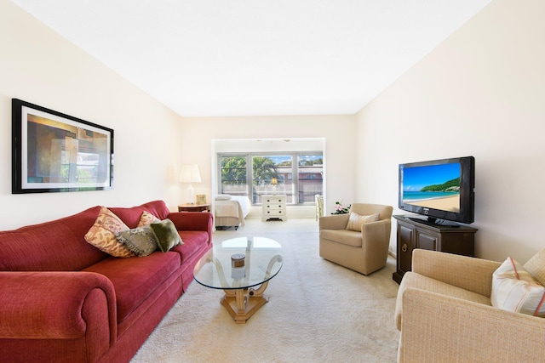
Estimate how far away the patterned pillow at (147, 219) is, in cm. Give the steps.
Endpoints: (139, 220), (160, 220)
Physical size ≈ 24.7 cm
Size in pixels = 160 − 139 = 21 px
Focal length ≈ 210 px
Distance = focal length × physical size / size in pixels = 210 × 24.7 / 21 = 247.0 cm
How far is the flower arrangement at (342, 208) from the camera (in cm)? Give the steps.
Endpoints: (331, 213), (351, 204)
Physical size ≈ 42.8 cm
Size in pixels = √((351 − 331)² + (213 − 204)²) = 22 px
Distance = focal length × physical size / size in pixels = 210 × 42.8 / 22 = 408.5 cm
